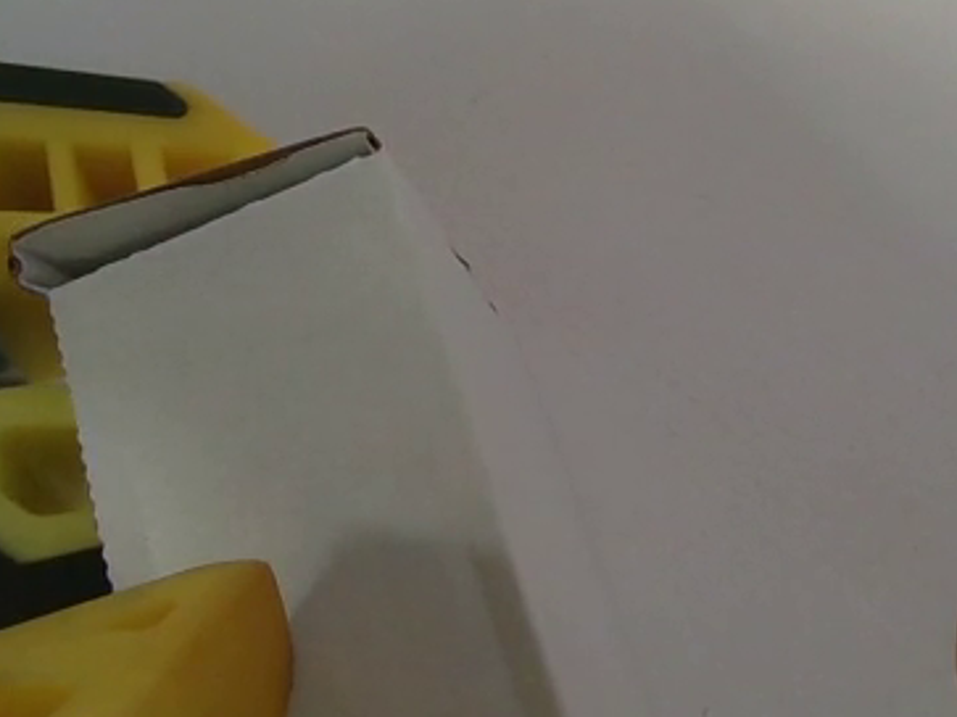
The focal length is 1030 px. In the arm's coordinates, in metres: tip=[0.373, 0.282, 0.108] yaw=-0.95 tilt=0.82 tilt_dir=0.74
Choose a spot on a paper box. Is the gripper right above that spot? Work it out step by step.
Paper box: at (264, 407)
Going straight down, the gripper lands at: (690, 604)
Error right in the picture: about -0.035 m
Error up in the picture: about 0.019 m
Picture right, in the arm's axes = (cos(yaw), sin(yaw)) = (cos(-0.95), sin(-0.95)) = (0.582, -0.813)
Picture up, in the arm's axes = (-sin(yaw), cos(yaw)) = (0.813, 0.582)
Move = error right * picture right + error up * picture up = -0.035 * (0.582, -0.813) + 0.019 * (0.813, 0.582) = (-0.005, 0.040) m
Target = tip + move = (0.373, 0.282) + (-0.005, 0.040) = (0.368, 0.322) m
Distance to move = sqrt((-0.005)^2 + 0.040^2) = 0.040 m
Lined up (within 0.02 m)? 0.040 >= 0.02, so no
